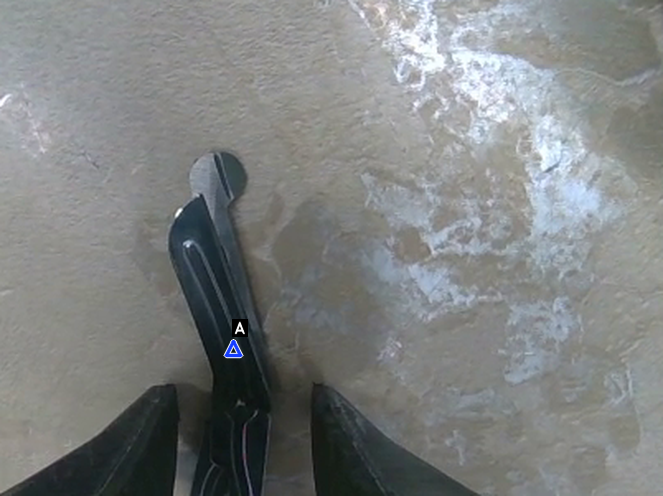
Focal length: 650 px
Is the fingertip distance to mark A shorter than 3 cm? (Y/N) Y.
